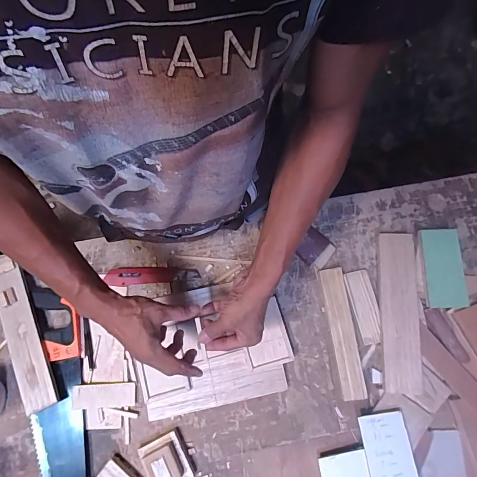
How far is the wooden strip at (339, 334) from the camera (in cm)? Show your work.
Endpoints: (329, 268), (356, 400)
True size ≈ 24.0 cm
Apparent size = √((356 − 329)² + (400 − 268)²) = 135 px
Focal length ≈ 350 px
Depth = focal length × true size ÷ apparent size = 350 × 24.0 ÷ 135 = 62.2 cm
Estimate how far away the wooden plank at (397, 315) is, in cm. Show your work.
Endpoints: (396, 233), (403, 394)
True size ≈ 28.5 cm
Apparent size = √((403 − 396)² + (394 − 233)²) = 161 px
Depth = focal length × true size ÷ apparent size = 350 × 28.5 ÷ 161 = 62.0 cm
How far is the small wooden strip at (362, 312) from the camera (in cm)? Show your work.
Endpoints: (354, 271), (376, 344)
True size ≈ 13.8 cm
Apparent size = √((376 − 354)² + (344 − 271)²) = 76 px
Depth = focal length × true size ÷ apparent size = 350 × 13.8 ÷ 76 = 63.6 cm
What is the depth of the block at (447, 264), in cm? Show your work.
Endpoints: (439, 229), (449, 308)
True size ≈ 14.3 cm
Apparent size = √((449 − 439)² + (308 − 229)²) = 80 px
Depth = focal length × true size ÷ apparent size = 350 × 14.3 ÷ 80 = 62.6 cm
